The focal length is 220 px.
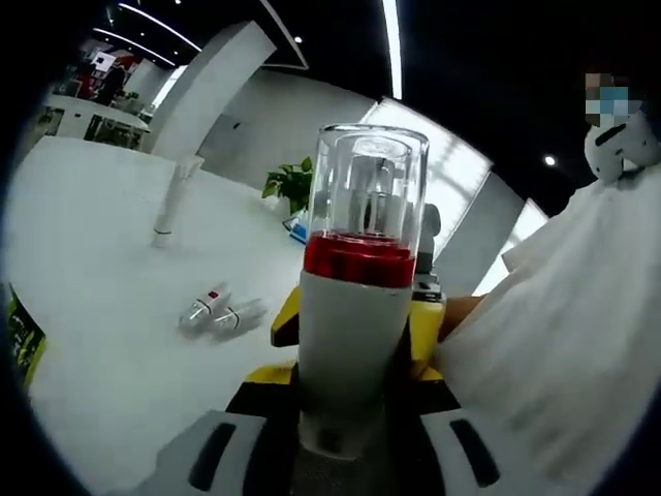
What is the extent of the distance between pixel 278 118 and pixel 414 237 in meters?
3.37

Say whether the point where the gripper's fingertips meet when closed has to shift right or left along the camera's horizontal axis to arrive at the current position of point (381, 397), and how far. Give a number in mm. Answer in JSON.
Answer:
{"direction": "right", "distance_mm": 20}

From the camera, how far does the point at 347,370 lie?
7.3 centimetres

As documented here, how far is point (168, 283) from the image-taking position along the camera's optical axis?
0.873ft

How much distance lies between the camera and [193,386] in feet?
0.55

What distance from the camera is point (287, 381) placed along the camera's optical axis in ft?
0.27

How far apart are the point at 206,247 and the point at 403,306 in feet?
1.61

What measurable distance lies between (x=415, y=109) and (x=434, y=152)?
0.71 meters

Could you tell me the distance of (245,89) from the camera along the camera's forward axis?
2588 millimetres

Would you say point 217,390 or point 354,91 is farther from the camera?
point 354,91

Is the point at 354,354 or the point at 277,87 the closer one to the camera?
the point at 354,354

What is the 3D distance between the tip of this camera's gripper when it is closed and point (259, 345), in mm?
228

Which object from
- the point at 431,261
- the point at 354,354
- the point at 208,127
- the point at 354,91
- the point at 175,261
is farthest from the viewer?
the point at 354,91

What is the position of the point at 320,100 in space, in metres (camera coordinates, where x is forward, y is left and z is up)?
(2.469, 0.281, 2.279)

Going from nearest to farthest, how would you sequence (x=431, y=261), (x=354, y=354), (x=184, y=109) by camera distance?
(x=354, y=354), (x=431, y=261), (x=184, y=109)

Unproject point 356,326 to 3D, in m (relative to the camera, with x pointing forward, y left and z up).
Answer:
(0.069, -0.005, -0.021)

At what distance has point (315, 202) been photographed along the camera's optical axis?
7.5 cm

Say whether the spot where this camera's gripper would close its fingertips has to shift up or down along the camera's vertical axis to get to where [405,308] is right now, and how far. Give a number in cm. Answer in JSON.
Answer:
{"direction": "up", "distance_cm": 3.4}

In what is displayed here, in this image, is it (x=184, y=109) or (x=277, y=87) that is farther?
(x=277, y=87)

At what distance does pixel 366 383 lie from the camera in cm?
7.5

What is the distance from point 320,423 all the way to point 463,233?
2.80 metres

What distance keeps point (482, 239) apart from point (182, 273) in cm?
292.8

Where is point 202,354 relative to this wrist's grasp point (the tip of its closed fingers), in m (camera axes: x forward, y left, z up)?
(0.091, 0.169, -0.066)

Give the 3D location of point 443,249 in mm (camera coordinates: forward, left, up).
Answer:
(2452, -1255, 150)

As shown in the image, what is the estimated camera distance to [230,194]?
0.98m

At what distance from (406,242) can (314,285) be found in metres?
0.03

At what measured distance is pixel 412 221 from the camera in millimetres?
72
